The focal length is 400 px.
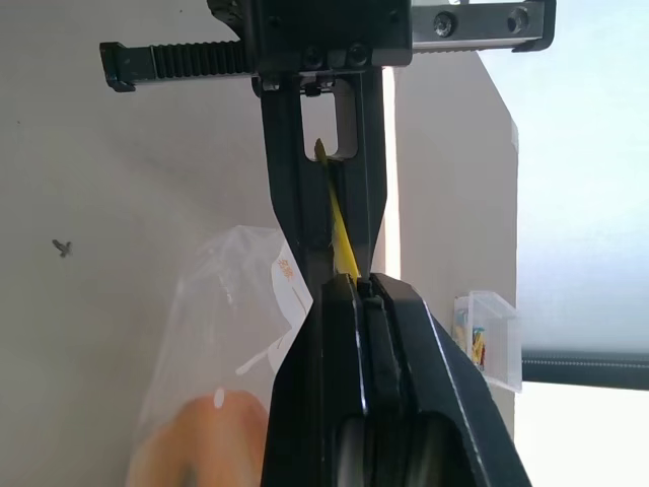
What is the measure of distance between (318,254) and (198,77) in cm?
6.5

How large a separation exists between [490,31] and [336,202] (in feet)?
0.21

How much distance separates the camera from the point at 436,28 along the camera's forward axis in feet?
0.36

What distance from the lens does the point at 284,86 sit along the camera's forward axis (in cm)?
11.6

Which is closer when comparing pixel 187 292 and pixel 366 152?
pixel 366 152

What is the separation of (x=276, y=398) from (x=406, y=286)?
1.38 inches

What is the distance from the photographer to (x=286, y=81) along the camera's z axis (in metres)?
0.12

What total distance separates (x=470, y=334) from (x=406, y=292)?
1.439ft

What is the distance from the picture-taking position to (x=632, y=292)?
31.53 inches

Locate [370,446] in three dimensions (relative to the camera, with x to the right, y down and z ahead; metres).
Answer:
(0.008, 0.031, 0.061)

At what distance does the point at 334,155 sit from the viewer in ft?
0.44

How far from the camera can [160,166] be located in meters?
0.23

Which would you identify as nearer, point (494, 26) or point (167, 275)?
point (494, 26)

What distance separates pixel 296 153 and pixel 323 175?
0.034 feet

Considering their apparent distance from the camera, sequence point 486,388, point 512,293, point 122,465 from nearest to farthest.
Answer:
point 486,388 < point 122,465 < point 512,293

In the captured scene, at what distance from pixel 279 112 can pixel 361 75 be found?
2.6 cm

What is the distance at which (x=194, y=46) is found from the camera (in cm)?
11.5

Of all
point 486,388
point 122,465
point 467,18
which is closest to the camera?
point 486,388

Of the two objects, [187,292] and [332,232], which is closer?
[332,232]

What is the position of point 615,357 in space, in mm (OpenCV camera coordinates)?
(587, 230, 788)

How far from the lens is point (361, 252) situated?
12.6cm

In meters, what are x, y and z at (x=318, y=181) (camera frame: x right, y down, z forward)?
(0.000, -0.018, 0.122)

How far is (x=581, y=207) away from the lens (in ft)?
2.94
